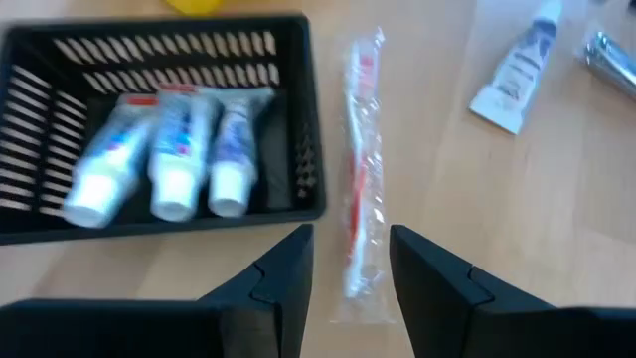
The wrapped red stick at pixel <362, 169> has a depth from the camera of 20.0 cm.
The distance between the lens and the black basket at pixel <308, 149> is 16.1 cm.
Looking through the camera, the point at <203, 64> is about 19.2 cm away.
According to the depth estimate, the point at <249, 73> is 20.2 cm from the camera.
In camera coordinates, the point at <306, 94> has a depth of 16.1 cm.
